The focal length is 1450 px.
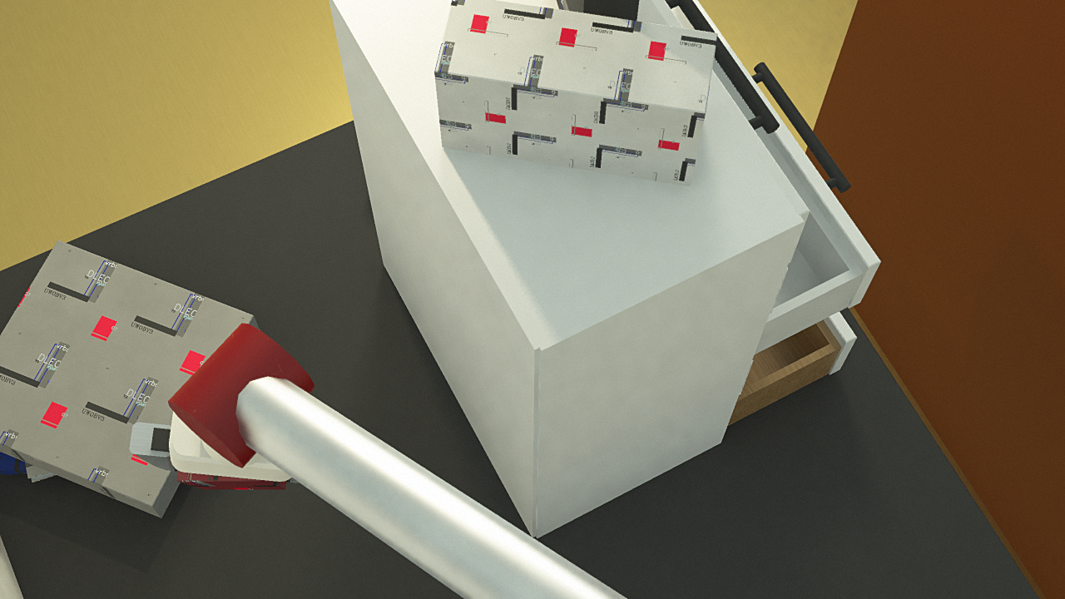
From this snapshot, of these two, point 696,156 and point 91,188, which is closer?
point 696,156

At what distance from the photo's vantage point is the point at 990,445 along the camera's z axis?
2.071m

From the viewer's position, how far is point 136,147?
242.6 centimetres

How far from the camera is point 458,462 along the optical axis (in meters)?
1.370

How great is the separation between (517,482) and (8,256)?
54.15 inches

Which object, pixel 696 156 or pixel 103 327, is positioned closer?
pixel 696 156

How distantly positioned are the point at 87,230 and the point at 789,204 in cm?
165.4

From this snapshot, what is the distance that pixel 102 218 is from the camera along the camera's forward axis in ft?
7.778

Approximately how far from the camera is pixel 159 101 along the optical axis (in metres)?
2.463

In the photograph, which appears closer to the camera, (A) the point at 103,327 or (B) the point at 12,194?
(A) the point at 103,327

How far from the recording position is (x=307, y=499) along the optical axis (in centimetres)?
135.4

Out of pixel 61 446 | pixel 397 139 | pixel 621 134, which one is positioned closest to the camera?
pixel 621 134

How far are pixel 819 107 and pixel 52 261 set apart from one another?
4.794 ft

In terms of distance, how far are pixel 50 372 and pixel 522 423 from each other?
497mm

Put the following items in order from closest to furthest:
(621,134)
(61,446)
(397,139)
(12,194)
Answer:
(621,134) < (397,139) < (61,446) < (12,194)

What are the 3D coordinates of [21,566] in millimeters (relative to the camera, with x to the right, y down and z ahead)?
(-467, 243, 1327)

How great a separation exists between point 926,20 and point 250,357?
3.701 feet

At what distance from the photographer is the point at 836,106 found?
6.761 feet

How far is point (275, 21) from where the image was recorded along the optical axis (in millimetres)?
2531

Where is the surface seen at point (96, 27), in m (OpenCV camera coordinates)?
(-0.757, -0.471, 2.524)

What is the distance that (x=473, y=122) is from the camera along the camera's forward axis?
95.0cm

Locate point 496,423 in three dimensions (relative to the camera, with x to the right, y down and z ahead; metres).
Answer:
(-0.031, 0.105, 1.227)

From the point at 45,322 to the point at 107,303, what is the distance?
0.059m
